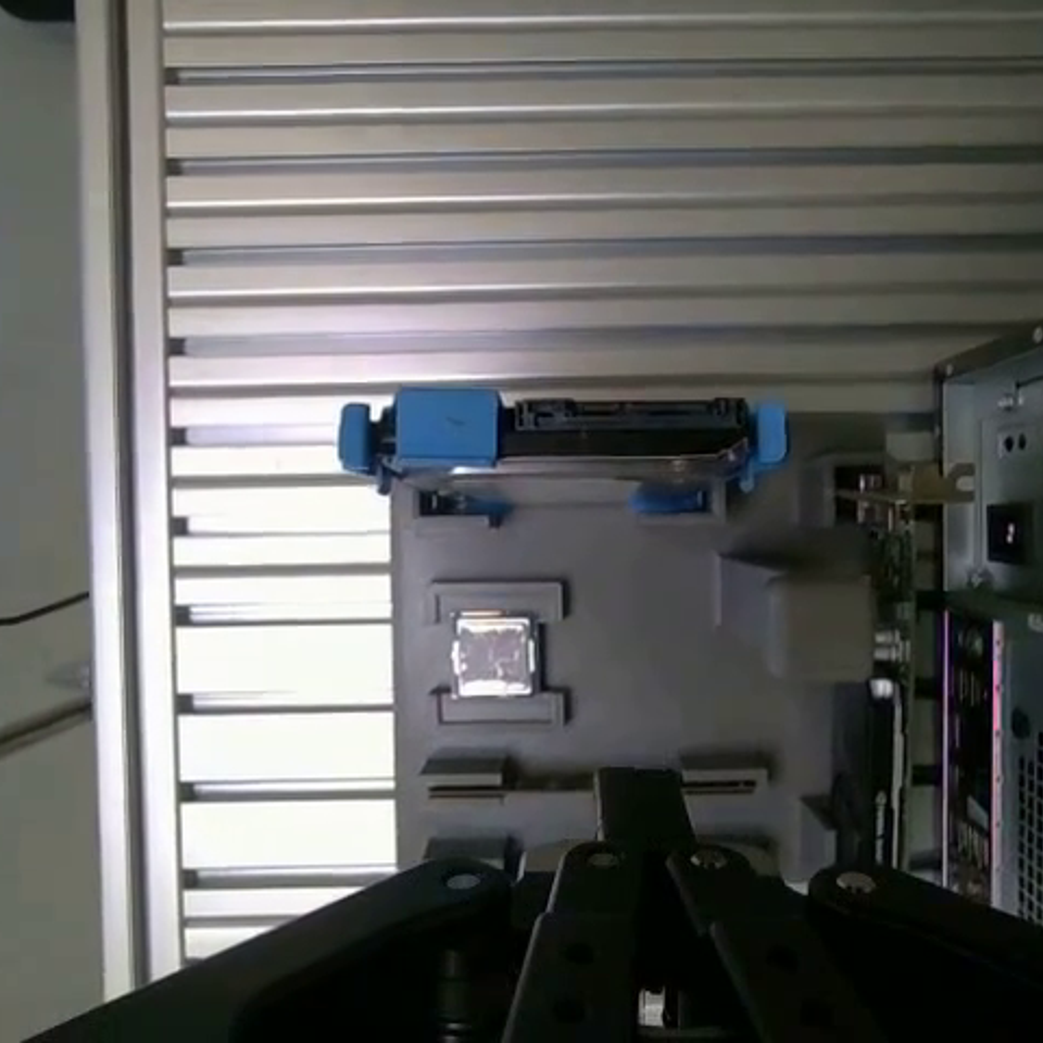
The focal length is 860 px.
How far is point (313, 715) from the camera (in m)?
0.379
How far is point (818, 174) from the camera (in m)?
0.378
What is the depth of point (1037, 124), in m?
0.378
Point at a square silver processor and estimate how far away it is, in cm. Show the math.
Location: (496, 646)
Endpoints: (495, 613), (495, 696)
Apparent span = 696 - 613 = 83 px
Actual span ≈ 3.5 cm
Distance from the camera = focal length × actual span / apparent span = 860 × 3.5 / 83 = 36.3 cm
